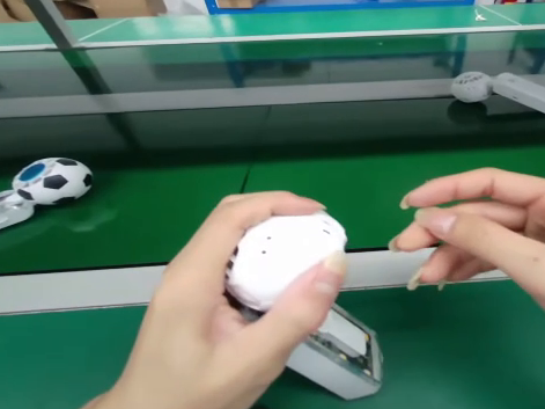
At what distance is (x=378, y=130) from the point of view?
0.57 m

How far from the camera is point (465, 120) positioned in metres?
0.53

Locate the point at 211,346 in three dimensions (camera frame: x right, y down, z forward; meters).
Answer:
(-0.021, 0.072, 0.174)

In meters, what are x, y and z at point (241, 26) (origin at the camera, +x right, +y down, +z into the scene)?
(-0.266, -1.703, 2.464)

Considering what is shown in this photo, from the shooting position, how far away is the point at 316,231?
7.06 inches

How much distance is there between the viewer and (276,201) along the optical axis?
0.575 feet

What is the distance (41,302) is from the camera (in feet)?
1.72

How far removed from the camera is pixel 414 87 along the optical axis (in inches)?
21.03

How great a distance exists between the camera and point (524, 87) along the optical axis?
0.43 m

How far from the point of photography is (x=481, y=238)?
0.483 ft

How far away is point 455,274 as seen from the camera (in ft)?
0.61

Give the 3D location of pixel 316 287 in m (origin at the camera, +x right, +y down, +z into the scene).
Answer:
(0.019, 0.043, 0.160)
